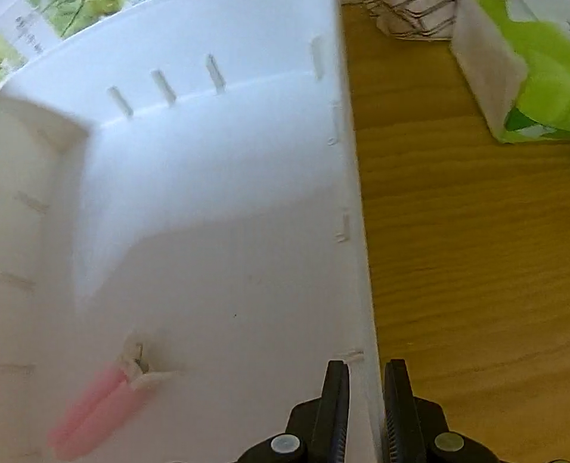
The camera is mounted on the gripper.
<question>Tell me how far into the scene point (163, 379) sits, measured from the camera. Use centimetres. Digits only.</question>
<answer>17.7</answer>
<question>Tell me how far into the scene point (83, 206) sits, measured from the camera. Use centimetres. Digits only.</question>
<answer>22.9</answer>
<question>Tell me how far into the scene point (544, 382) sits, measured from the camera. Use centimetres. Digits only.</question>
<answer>14.3</answer>
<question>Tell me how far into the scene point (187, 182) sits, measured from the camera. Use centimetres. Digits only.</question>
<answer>21.6</answer>
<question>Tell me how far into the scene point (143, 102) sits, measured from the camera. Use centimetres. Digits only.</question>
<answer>23.8</answer>
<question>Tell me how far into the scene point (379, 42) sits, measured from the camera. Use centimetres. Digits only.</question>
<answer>24.4</answer>
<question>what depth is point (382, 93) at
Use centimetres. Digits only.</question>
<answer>22.3</answer>
